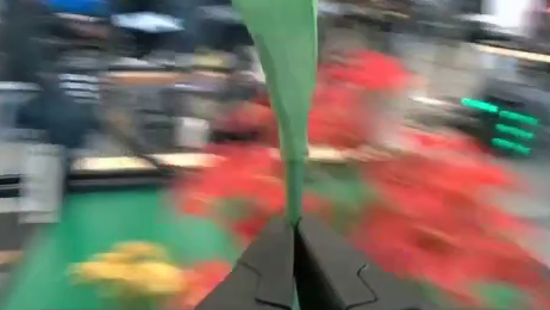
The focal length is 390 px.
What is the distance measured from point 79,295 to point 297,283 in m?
0.503

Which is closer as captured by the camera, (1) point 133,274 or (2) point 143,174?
(1) point 133,274

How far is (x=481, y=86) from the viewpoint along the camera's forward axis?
3819mm

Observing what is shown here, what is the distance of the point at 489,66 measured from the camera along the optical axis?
12.294ft

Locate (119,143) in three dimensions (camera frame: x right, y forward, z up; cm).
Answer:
(-31.5, 76.2, 2.3)

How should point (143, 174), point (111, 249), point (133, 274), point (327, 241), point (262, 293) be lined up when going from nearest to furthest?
1. point (262, 293)
2. point (327, 241)
3. point (133, 274)
4. point (111, 249)
5. point (143, 174)

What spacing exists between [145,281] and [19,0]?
51.7 centimetres

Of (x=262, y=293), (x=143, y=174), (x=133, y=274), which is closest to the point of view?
(x=262, y=293)

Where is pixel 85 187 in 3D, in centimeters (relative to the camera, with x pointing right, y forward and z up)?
(-39.1, 76.5, -6.7)

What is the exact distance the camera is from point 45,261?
1.812ft

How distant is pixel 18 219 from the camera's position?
0.653 m

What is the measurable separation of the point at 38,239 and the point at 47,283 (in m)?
0.125

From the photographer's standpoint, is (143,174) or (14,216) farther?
(143,174)

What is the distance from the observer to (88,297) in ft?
1.589

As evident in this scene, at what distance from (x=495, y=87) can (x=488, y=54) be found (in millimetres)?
335

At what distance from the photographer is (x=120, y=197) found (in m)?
0.754

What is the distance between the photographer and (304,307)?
8.9cm

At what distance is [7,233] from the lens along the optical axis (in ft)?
2.010

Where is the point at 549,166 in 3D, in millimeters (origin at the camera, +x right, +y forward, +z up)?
(2260, 3306, -98)

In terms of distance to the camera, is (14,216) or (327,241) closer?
(327,241)

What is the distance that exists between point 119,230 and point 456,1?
4199mm

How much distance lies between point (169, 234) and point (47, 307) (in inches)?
8.48

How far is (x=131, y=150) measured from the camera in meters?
0.774
